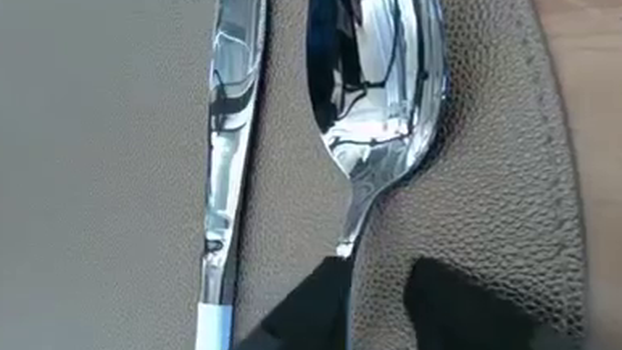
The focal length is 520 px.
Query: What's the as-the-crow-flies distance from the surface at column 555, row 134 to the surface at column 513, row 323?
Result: About 4.0 cm
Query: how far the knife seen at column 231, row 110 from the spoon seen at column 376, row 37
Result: About 5.8 cm
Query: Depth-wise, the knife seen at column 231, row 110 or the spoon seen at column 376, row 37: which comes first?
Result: The spoon
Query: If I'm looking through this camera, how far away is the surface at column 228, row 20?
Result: About 14.9 cm
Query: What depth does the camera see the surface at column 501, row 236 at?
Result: About 9.9 cm
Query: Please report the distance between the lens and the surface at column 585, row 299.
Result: About 8.9 cm
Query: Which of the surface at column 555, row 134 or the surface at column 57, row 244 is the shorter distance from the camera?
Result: The surface at column 555, row 134
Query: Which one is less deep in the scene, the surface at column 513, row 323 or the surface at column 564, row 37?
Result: The surface at column 513, row 323
